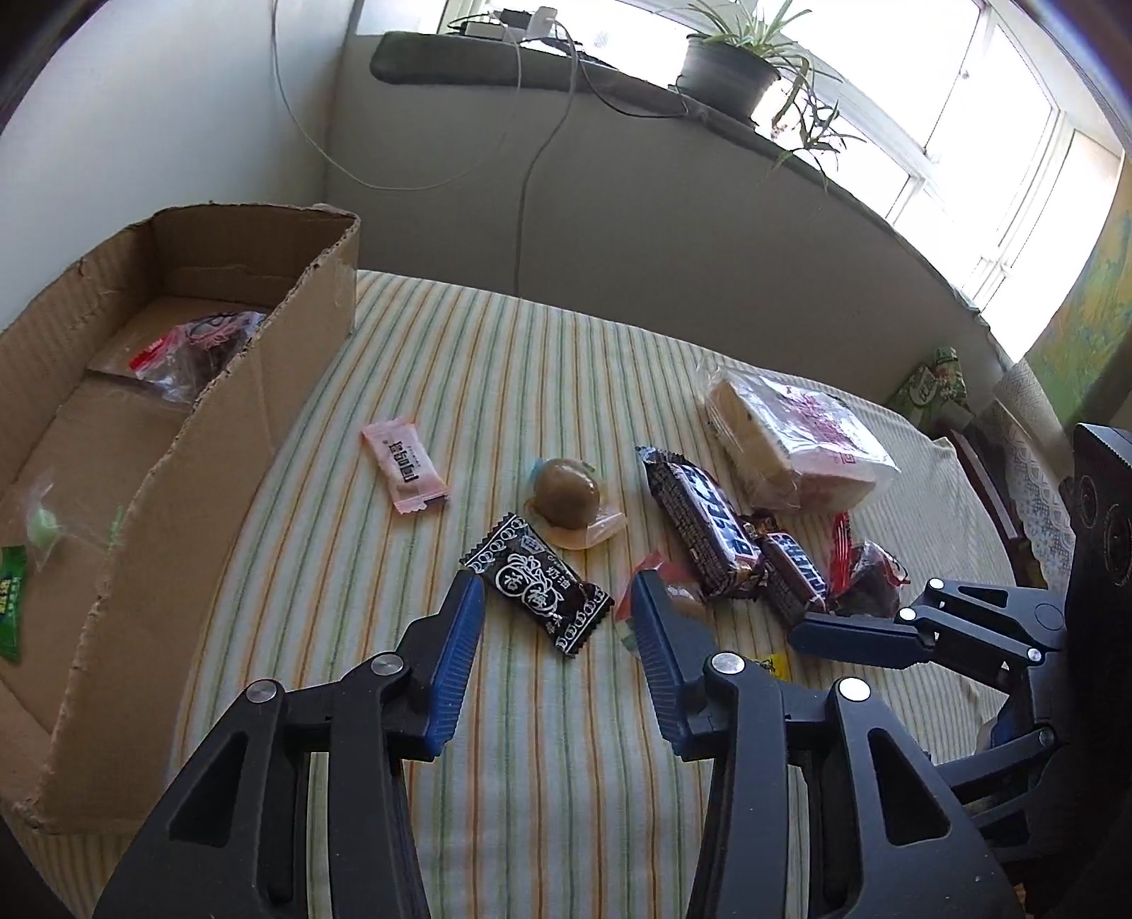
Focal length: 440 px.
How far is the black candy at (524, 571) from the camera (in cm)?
15.5
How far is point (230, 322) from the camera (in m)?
0.127
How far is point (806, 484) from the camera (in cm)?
19.2
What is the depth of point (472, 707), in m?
0.117
